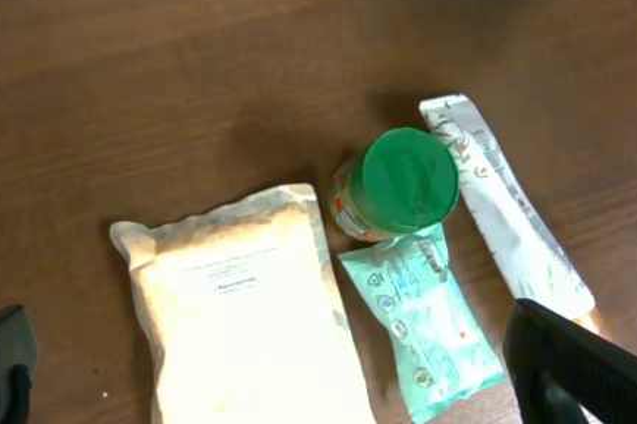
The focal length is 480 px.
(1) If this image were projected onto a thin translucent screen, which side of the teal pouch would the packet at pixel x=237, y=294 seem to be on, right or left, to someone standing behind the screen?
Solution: right
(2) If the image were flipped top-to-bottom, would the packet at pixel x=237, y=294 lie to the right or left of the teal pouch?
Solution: left
